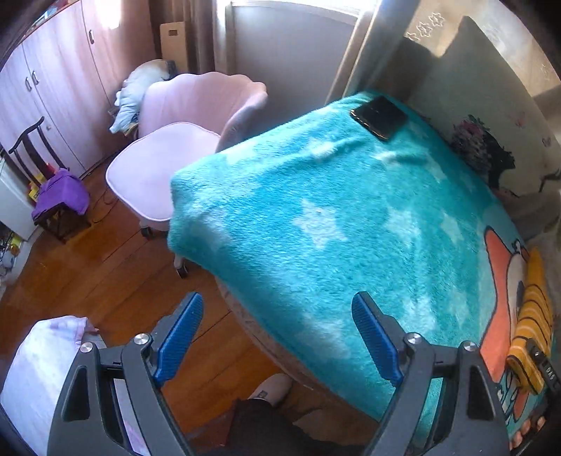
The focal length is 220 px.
Depth estimate for the spot at <274, 271>, please. Reply in plain English.
=> Measured from the camera, the spot at <274, 271> is 19.9 cm away.
The pink chair seen at <175, 140> farther than the blanket seen at <333, 225> by? Reply in plain English.
=> The range offset of the pink chair seen at <175, 140> beyond the blanket seen at <333, 225> is 43.4 cm.
Distance of the spot at <398, 325> from the lens? Reply in plain English.
=> From the viewpoint of this photo, the spot at <398, 325> is 7.6 cm away.
Tell me how far into the scene the dark phone seen at <380, 116> sits, measured from the camera. Reply in plain English.
=> Looking through the camera, the dark phone seen at <380, 116> is about 32.5 cm away.
How far away does the spot at <367, 76> sit from the point where this was shot? Reply in plain English.
=> From the viewpoint of this photo, the spot at <367, 76> is 35.4 cm away.
which one is more distant the spot at <234, 174> or the spot at <102, 300>
Reply in plain English.
=> From the camera's viewpoint, the farther of the spot at <234, 174> and the spot at <102, 300> is the spot at <102, 300>.
